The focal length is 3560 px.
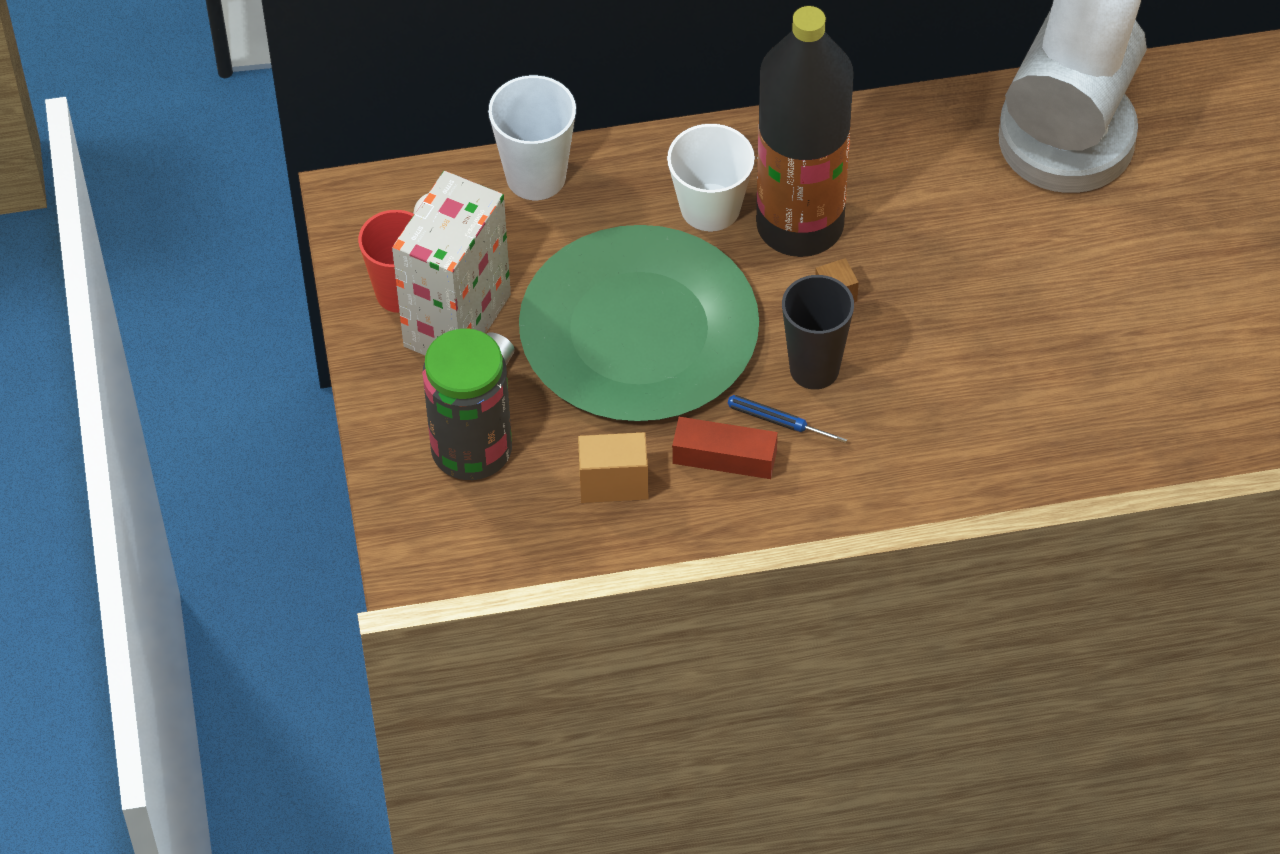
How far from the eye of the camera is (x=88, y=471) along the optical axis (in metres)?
3.213

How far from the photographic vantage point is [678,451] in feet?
11.075

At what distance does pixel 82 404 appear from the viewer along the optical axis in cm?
325.4

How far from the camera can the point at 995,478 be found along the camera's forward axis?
3.382m

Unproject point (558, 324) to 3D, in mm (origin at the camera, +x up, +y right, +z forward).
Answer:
(100, -80, 3477)

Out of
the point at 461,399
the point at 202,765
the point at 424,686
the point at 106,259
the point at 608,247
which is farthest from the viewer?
the point at 106,259

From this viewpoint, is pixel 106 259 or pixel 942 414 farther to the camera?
pixel 106 259

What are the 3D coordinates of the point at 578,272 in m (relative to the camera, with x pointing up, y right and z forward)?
(0.152, -0.061, 3.509)

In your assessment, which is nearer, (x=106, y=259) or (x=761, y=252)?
(x=761, y=252)

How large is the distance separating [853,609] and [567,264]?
68.0 centimetres

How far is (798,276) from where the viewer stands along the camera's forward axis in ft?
11.536

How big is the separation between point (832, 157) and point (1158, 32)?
82.6 centimetres

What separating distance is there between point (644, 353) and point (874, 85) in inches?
29.57

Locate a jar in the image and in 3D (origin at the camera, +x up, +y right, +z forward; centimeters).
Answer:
(467, 404), at (2.1, -15.9, 327.5)

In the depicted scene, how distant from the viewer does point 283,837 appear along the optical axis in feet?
13.283

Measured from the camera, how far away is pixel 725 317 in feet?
11.408

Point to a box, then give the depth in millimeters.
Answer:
(452, 262), 3327 millimeters

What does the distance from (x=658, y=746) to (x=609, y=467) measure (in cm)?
33.2

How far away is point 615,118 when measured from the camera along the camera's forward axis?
4054 millimetres
